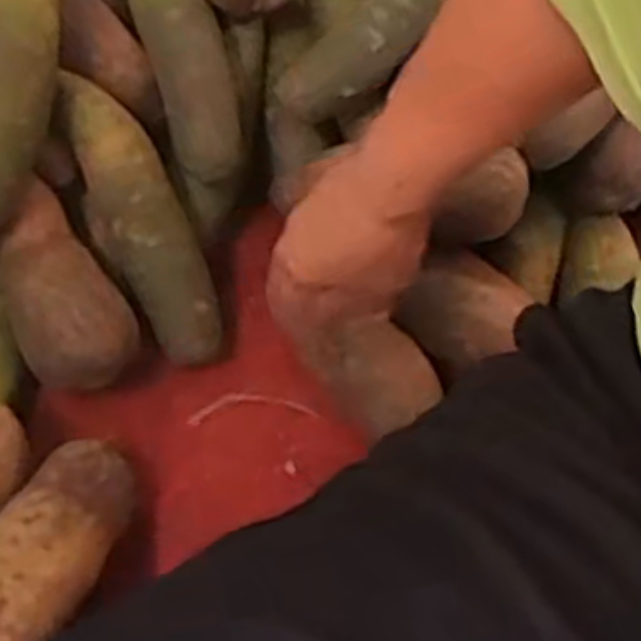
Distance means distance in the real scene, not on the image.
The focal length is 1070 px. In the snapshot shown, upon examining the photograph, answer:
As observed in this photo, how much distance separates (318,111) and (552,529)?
16.79 inches

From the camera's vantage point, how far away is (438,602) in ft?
1.016

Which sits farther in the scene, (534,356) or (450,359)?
(450,359)

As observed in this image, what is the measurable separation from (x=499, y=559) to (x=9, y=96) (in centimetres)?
46.5

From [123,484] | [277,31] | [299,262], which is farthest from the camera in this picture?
[277,31]

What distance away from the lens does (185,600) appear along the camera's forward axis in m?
0.313

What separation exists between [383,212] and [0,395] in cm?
31.5

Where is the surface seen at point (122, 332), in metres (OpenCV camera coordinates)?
(-0.127, 0.008, 0.679)

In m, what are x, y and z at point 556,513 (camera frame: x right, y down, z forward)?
(0.071, 0.058, 0.336)

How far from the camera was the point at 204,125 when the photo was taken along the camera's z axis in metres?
0.710

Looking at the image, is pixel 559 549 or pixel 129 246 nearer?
pixel 559 549

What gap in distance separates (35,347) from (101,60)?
21.2 centimetres

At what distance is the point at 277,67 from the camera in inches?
30.98

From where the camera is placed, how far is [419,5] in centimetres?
68.5

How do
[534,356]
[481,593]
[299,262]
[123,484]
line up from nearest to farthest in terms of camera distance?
1. [481,593]
2. [534,356]
3. [299,262]
4. [123,484]

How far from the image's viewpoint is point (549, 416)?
36.3 cm

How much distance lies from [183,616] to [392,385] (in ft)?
1.219

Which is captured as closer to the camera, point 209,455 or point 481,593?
point 481,593

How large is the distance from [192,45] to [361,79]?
0.117 meters

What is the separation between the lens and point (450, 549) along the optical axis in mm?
324

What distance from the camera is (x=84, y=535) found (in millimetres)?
594

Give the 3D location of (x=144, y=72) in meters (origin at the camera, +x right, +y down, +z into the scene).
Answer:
(-0.123, -0.174, 0.735)

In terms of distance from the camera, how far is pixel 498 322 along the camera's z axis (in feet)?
2.182
